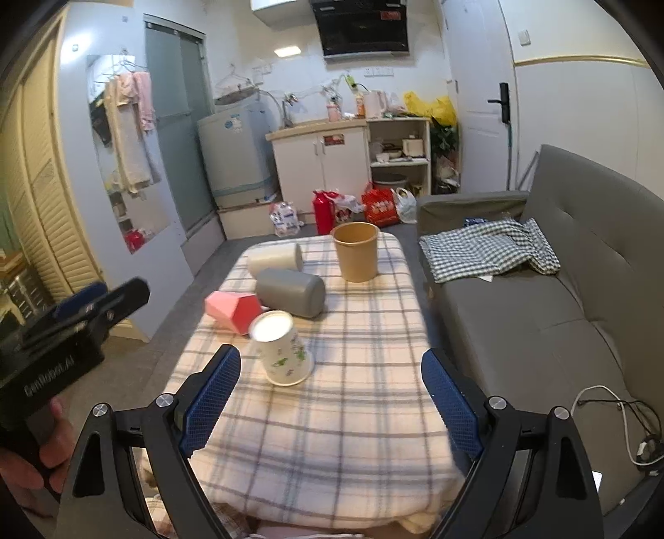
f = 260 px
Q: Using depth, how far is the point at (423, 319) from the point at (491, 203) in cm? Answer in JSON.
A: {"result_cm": 88}
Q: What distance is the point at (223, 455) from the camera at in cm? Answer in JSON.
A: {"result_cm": 23}
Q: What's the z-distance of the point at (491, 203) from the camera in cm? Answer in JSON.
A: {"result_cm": 94}
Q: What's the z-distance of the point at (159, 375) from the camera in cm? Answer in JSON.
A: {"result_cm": 94}
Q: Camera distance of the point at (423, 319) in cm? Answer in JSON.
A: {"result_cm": 38}
